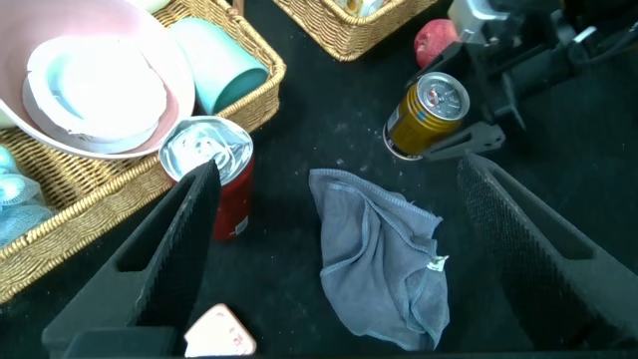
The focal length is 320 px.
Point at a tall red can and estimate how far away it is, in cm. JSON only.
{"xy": [206, 138], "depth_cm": 20.7}
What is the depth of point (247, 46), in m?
0.354
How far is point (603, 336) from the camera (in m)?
0.064
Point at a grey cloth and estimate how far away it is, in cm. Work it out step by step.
Pixel: (384, 283)
Opposite edges: (323, 265), (435, 251)
Span in pixels = sqrt((435 - 323)^2 + (265 - 251)^2) = 113 px
True span ≈ 10.9 cm
Depth = focal length * true span / span in pixels = 320 * 10.9 / 113 = 30.9 cm
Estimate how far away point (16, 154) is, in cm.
31.5
